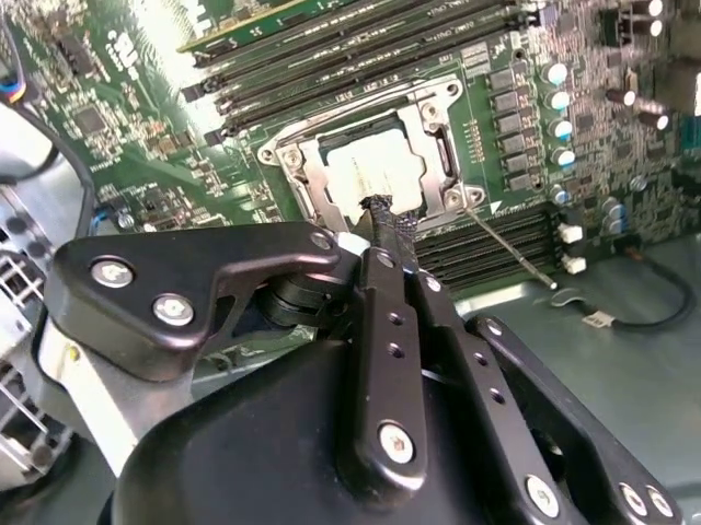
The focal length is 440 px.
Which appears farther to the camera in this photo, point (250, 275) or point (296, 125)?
point (296, 125)

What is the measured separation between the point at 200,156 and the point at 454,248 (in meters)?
0.142

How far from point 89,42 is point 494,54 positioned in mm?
181

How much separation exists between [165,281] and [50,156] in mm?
196

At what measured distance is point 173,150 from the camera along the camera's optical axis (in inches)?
8.44

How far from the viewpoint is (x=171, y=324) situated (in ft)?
0.225

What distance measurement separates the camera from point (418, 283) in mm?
122

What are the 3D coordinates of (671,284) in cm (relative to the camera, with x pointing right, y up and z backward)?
(16.0, -1.2, -21.3)

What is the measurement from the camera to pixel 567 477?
3.49 inches

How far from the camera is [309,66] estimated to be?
19.3cm

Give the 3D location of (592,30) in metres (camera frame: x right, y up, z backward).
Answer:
(0.107, 0.101, -0.189)

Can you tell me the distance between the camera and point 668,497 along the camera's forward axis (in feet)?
0.273

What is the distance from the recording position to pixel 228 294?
9.0 cm

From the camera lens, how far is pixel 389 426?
0.065m

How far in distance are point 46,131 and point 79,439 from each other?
0.625 ft

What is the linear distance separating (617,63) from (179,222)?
0.748 feet

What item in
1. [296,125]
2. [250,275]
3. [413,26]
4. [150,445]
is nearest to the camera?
[150,445]

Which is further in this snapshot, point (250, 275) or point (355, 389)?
point (250, 275)

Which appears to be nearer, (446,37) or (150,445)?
(150,445)

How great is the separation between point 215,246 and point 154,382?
0.030 meters

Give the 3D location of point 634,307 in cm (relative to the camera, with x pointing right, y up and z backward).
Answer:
(14.1, -2.4, -21.3)

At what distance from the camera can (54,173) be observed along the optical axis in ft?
0.771

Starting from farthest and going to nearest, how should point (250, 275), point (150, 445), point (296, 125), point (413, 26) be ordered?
point (296, 125) > point (413, 26) > point (250, 275) > point (150, 445)
